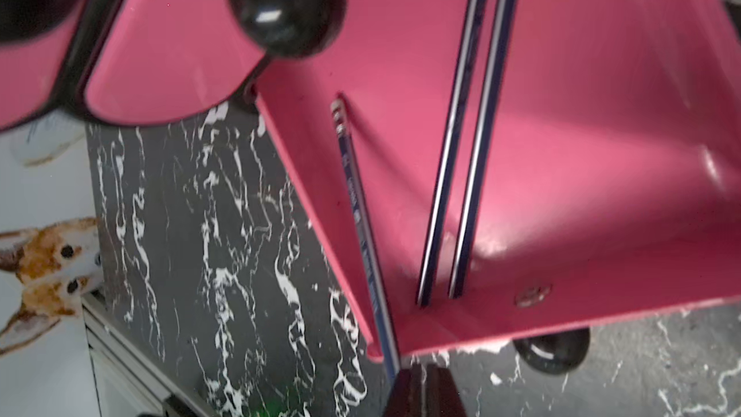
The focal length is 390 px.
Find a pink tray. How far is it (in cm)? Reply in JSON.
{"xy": [645, 207], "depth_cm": 14.5}
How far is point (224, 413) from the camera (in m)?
0.363
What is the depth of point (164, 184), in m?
0.342
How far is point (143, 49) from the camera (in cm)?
11.1
